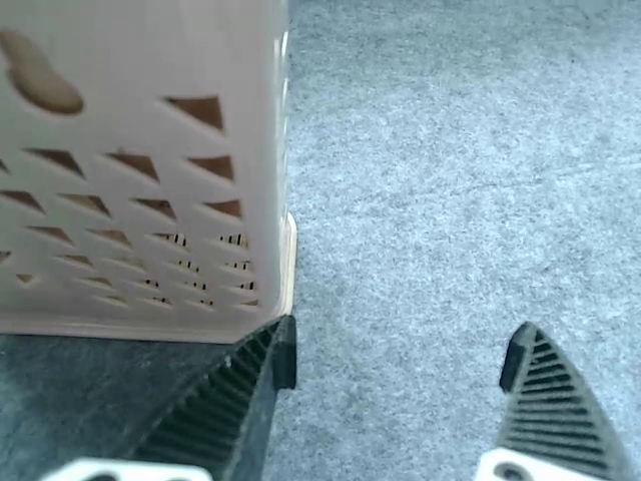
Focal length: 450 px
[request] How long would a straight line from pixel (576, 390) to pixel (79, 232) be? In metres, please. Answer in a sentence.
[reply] The segment joining pixel (576, 390) and pixel (79, 232) has a length of 0.126 meters.
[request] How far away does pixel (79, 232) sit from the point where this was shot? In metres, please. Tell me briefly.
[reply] Pixel (79, 232) sits 0.122 meters from the camera.
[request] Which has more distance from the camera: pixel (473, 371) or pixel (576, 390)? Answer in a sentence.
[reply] Of pixel (576, 390) and pixel (473, 371), the more distant from the viewpoint is pixel (473, 371).
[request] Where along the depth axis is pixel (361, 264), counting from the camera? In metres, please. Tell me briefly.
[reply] The scene depth at pixel (361, 264) is 0.210 meters.
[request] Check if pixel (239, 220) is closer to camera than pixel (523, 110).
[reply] Yes
